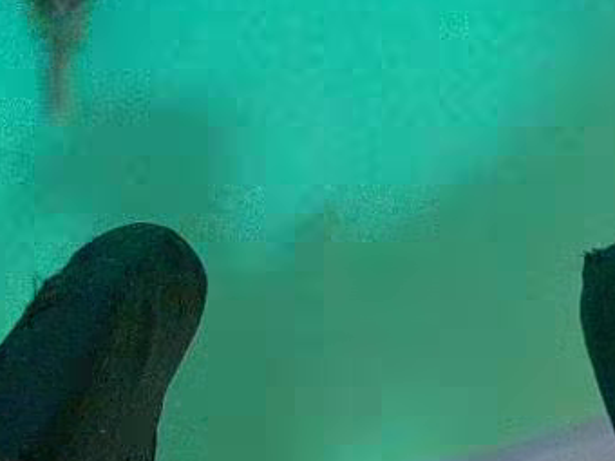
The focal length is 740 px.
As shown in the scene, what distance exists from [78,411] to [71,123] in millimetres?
172

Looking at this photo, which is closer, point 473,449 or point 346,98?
point 346,98

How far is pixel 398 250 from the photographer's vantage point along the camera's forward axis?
279mm

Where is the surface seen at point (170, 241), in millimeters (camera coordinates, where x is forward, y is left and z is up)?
(101, 19, -2)

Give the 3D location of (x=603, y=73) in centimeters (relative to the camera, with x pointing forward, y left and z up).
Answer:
(26.1, -10.7, 5.7)

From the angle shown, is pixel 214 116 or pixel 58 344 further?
pixel 214 116

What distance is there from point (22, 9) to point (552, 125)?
18.2cm

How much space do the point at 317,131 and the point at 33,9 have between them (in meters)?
0.09

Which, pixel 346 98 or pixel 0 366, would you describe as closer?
pixel 0 366

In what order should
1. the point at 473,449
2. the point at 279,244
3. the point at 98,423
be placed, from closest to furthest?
the point at 98,423, the point at 279,244, the point at 473,449

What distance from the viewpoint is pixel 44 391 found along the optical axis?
0.214ft

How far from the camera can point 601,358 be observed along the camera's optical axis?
0.10 metres

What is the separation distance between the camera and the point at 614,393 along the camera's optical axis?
94mm

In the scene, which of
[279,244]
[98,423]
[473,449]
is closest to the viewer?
[98,423]

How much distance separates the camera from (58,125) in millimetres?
222

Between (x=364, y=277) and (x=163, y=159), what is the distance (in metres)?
0.09

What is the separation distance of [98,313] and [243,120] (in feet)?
0.55

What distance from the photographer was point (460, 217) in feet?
0.91

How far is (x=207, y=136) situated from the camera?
9.27 inches

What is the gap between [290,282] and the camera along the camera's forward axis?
0.27 m

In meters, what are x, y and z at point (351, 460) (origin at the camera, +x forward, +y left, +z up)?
(0.341, -0.020, -0.106)

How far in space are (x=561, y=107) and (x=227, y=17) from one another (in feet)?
0.42

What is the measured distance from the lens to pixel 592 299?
0.329 ft
